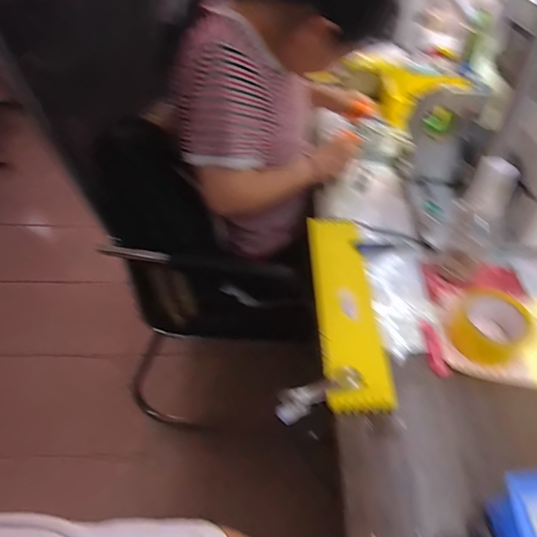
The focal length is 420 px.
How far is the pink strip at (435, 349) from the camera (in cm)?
59.4
